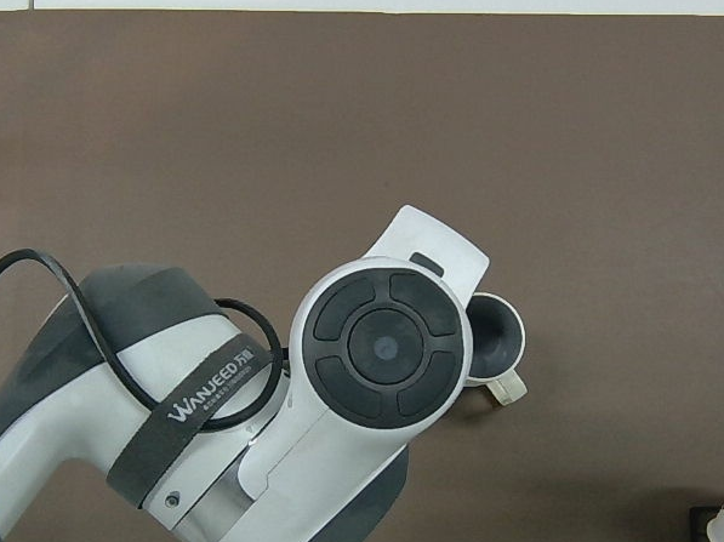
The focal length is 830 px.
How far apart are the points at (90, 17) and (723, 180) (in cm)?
69.7
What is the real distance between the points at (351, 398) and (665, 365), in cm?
59.8
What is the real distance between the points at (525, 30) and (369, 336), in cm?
66.8
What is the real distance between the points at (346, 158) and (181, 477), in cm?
57.8
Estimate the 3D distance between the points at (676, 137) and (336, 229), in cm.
37.3
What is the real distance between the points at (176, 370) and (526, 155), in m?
0.610
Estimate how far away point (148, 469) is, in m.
0.373
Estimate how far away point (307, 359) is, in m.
0.341
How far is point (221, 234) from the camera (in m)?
0.876
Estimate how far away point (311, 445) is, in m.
0.353
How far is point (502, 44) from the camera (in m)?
0.891
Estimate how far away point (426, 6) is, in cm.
90.2
